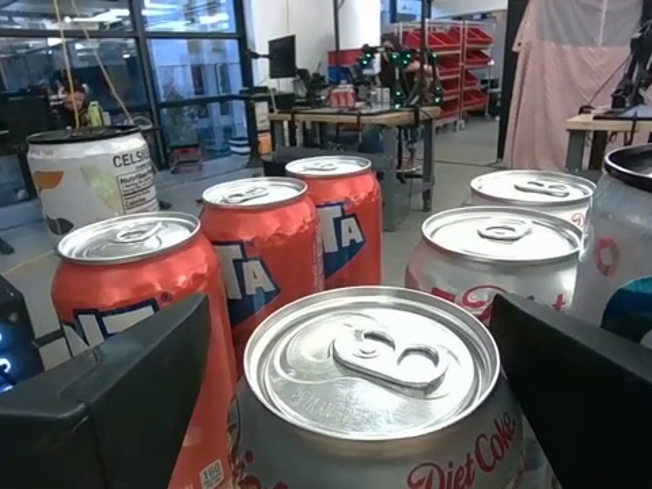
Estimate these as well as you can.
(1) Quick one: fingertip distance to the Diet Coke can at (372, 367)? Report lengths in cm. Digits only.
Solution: 1.6
